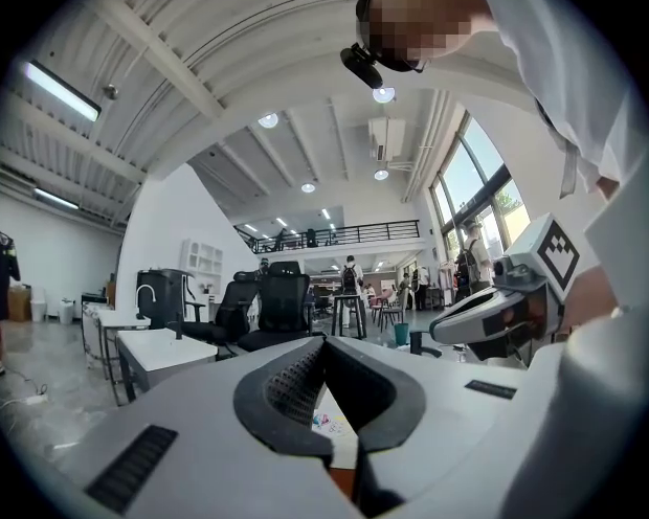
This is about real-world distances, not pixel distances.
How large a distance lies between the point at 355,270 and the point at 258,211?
6.113m

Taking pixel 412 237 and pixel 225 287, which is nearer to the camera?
pixel 225 287

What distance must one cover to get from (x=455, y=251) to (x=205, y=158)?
9555 mm

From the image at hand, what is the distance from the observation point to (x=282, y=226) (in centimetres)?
775.4

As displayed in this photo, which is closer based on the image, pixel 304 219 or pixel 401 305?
pixel 401 305

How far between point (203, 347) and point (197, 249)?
3108 millimetres

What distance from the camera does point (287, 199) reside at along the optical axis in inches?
289.49

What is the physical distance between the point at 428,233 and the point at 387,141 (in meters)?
3.784

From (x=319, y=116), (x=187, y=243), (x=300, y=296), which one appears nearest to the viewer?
(x=300, y=296)

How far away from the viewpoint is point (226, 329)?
1.247 m

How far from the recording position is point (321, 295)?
5705 mm

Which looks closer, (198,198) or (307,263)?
(198,198)

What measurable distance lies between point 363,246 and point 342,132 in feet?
14.755

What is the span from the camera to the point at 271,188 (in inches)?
289.63

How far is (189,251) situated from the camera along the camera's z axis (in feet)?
8.923

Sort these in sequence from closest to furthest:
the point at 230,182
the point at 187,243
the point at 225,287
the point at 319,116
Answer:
the point at 187,243 → the point at 225,287 → the point at 319,116 → the point at 230,182

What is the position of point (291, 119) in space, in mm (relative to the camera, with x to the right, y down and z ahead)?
(-1015, -4387, 3971)

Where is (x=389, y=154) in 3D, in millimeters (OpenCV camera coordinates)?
(2322, -3747, 4816)

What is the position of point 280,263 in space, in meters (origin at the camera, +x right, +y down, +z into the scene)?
(-0.503, 0.041, 1.748)

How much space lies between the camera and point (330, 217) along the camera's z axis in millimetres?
7469

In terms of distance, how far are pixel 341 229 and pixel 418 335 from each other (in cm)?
675.0

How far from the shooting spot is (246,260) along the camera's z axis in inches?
185.65

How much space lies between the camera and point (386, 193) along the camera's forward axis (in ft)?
22.279
